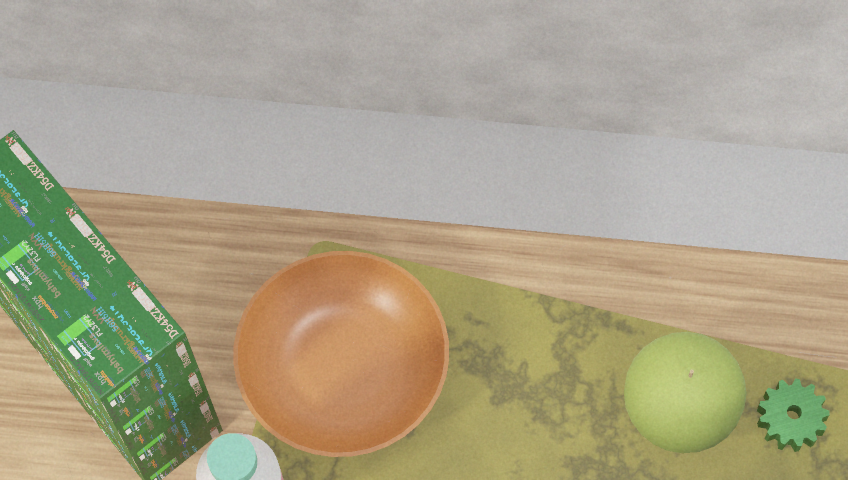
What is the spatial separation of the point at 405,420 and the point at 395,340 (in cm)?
6.4

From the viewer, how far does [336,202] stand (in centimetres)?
217.7

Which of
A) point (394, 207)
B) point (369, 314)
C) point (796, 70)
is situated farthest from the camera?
point (394, 207)

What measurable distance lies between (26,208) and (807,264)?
546mm

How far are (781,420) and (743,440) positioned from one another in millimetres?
30

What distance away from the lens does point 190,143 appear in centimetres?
220.2

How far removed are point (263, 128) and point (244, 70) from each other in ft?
0.257

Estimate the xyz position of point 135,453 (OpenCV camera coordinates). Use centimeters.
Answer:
(-18.3, 13.6, 137.9)

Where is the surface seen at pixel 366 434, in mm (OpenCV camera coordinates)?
(-39, 130, 1454)

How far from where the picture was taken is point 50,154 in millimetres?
2201

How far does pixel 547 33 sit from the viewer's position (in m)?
2.004

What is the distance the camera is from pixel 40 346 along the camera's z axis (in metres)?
1.417

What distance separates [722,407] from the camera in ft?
4.603

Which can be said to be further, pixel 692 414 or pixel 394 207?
pixel 394 207

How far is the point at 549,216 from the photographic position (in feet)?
7.111

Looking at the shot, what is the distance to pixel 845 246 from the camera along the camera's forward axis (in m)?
2.150

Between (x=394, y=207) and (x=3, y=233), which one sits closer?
(x=3, y=233)
